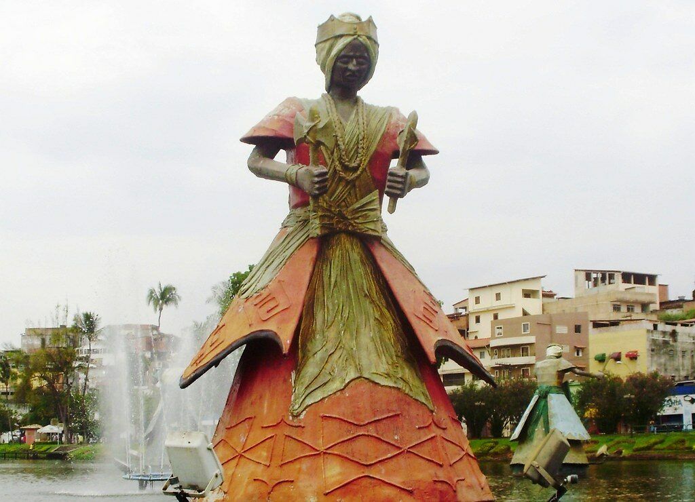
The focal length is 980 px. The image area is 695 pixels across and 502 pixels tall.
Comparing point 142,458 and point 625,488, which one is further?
point 142,458

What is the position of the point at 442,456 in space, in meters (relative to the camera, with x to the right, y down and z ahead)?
(0.72, 1.55, 7.43)

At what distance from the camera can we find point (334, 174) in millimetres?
7938

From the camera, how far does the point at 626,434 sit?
4650 centimetres

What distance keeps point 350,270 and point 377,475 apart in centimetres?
176

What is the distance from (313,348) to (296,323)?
247mm

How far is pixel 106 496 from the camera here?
23.6 m

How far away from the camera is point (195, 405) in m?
29.2

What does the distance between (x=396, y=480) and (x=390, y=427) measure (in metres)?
0.42

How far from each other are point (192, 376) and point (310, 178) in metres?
1.81

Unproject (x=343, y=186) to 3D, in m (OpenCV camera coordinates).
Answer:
(-0.03, -0.52, 7.98)

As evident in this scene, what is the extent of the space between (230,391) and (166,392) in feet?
74.7

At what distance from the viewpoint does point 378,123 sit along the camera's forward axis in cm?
828

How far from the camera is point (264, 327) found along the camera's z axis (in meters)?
7.63

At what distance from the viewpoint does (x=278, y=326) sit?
7.59 m

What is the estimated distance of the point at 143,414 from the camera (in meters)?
34.6

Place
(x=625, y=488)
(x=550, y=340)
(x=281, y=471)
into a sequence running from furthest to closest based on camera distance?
1. (x=550, y=340)
2. (x=625, y=488)
3. (x=281, y=471)

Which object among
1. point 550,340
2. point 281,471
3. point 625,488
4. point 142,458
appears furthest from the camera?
point 550,340

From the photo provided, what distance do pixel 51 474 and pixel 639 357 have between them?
32.7 m

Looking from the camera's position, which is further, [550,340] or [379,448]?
[550,340]

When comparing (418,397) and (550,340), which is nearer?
(418,397)

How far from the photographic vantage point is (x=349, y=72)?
824 centimetres

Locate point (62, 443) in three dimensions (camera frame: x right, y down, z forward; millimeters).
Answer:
(-18086, 12222, 62438)
